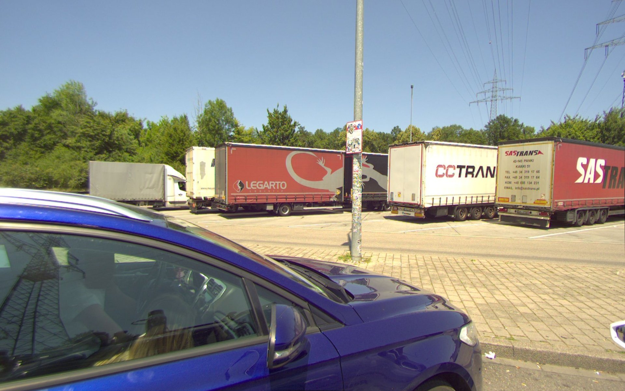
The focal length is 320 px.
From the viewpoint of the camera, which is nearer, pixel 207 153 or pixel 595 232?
pixel 595 232

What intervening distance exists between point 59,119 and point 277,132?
29.5 meters

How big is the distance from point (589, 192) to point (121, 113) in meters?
50.1

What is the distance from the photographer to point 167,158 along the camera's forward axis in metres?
36.8

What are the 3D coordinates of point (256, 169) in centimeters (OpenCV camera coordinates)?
(-330, -153, 1812)

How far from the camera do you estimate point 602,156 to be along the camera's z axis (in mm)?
16918

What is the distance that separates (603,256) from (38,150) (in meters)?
50.9

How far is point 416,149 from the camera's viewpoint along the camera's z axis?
16.0 metres

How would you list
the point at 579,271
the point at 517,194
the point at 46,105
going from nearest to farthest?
1. the point at 579,271
2. the point at 517,194
3. the point at 46,105

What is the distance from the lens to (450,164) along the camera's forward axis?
665 inches

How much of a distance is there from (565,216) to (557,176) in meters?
2.19

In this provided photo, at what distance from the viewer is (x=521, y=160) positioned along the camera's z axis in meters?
15.2

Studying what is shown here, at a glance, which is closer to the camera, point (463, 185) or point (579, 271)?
point (579, 271)

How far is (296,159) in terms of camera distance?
1941cm

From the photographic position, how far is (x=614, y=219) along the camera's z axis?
58.3 ft

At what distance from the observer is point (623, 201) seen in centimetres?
1950

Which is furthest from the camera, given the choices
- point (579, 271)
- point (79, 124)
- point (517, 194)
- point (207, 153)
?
point (79, 124)

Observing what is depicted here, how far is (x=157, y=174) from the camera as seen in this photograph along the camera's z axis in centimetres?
2197

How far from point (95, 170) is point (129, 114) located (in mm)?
35226

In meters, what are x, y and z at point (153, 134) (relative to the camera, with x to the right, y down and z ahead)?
(-20.77, -7.83, 41.18)

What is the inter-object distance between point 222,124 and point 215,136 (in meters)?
1.71

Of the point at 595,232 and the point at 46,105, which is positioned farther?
the point at 46,105

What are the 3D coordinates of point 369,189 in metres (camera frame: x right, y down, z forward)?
(3.81, -0.59, 22.24)
